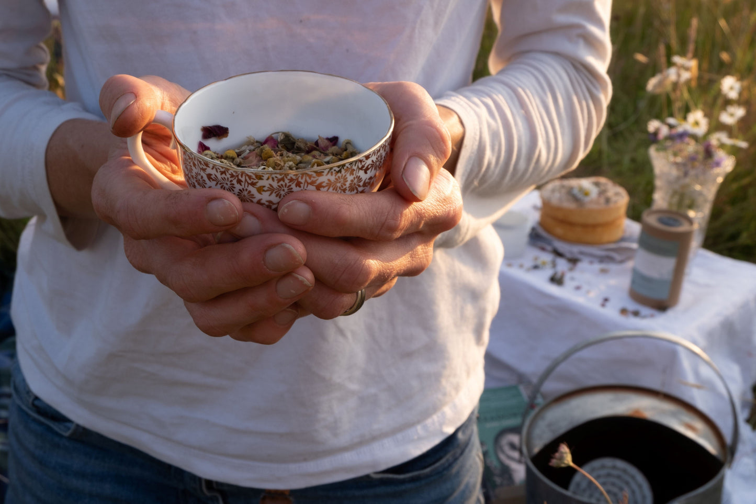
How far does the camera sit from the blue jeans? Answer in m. 0.589
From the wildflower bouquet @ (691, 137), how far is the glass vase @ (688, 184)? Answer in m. 0.111
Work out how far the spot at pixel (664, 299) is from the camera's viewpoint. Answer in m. 0.930
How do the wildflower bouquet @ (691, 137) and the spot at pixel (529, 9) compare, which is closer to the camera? spot at pixel (529, 9)
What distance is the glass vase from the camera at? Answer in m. 1.006
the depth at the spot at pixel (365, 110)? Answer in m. 0.492
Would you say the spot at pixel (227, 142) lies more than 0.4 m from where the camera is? yes
